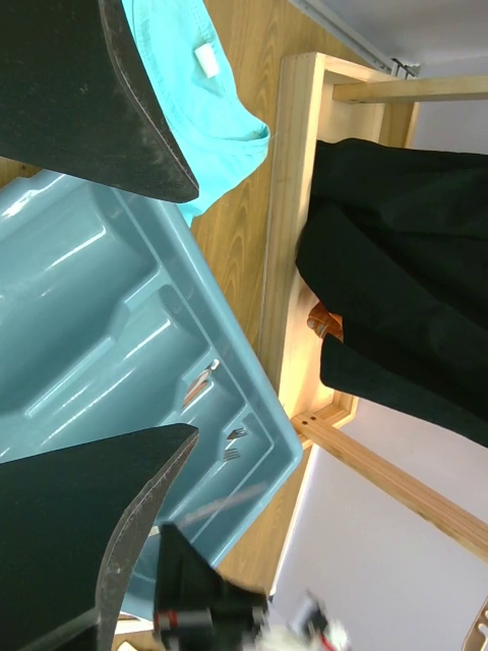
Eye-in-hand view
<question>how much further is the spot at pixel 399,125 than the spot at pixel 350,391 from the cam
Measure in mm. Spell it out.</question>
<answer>One hundred sixty-nine millimetres.</answer>
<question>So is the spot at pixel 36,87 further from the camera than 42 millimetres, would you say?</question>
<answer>Yes.</answer>
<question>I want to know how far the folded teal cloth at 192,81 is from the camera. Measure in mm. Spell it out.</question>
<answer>Three hundred seventy millimetres.</answer>
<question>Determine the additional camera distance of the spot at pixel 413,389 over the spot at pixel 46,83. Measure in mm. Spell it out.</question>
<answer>Two hundred seventy-three millimetres.</answer>
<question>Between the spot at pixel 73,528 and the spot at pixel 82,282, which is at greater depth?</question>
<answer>The spot at pixel 82,282.</answer>
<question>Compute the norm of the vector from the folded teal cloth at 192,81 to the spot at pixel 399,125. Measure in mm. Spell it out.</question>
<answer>Three hundred fifty-five millimetres.</answer>
